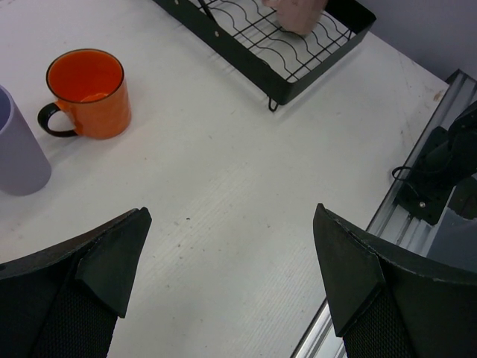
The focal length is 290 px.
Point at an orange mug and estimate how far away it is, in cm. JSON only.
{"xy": [85, 78], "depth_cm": 39.2}
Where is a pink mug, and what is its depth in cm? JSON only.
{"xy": [297, 15], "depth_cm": 52.2}
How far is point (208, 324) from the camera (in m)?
0.338
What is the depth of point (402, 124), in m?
0.535
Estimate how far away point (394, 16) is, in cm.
62.9
